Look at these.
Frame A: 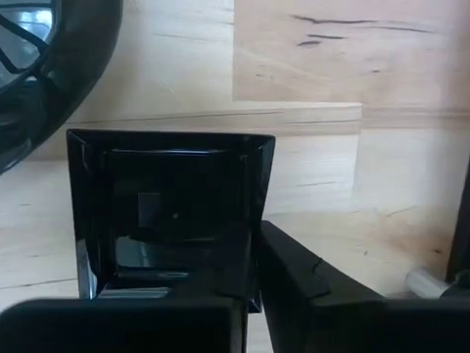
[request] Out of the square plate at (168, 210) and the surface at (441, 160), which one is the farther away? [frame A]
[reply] the surface at (441, 160)
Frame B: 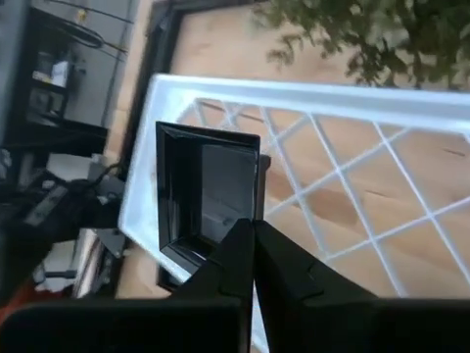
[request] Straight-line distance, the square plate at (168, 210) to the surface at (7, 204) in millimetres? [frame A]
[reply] 57 mm
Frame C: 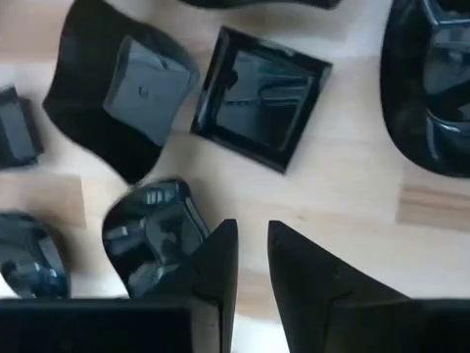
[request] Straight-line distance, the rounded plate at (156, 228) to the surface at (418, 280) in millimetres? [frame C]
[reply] 166 mm
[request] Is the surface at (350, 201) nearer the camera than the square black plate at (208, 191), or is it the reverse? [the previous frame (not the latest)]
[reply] the square black plate at (208, 191)
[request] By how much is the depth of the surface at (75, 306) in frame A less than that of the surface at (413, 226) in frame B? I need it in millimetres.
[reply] 237 mm
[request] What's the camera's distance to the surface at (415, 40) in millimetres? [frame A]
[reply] 125 mm
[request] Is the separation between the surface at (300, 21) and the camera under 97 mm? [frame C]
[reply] nope
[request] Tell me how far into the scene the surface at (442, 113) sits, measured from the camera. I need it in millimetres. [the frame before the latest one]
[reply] 143 mm
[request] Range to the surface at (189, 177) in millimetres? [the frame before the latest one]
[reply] 130 mm
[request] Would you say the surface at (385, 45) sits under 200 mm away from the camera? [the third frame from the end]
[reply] yep
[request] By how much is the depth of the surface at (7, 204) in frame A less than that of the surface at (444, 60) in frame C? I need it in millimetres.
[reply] 36 mm
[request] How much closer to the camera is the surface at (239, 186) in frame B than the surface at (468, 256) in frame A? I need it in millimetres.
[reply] 30 mm
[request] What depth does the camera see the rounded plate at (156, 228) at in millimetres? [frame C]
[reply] 214 mm
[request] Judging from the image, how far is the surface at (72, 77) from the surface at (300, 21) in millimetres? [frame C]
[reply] 141 mm
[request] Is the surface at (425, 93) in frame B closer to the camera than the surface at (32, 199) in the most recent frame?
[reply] yep
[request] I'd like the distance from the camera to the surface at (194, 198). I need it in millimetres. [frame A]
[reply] 115 mm
